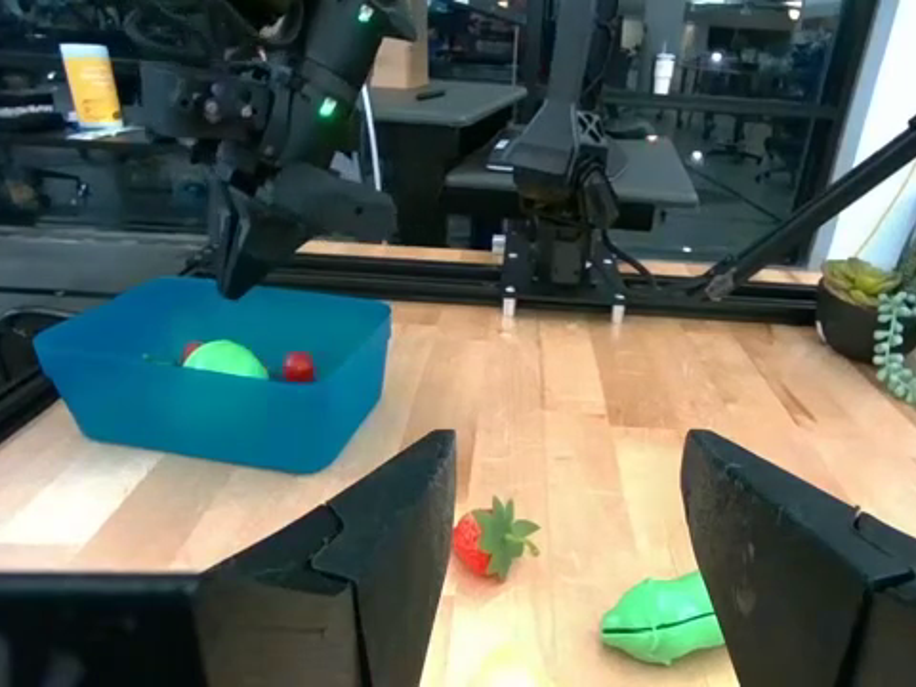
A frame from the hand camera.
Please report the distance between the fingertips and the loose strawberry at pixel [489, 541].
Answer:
roughly 20.0 cm
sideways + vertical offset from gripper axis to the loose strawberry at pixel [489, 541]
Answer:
2.4 cm to the left and 13.1 cm down
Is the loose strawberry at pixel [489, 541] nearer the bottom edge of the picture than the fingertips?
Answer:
yes
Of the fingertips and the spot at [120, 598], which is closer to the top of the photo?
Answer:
the fingertips
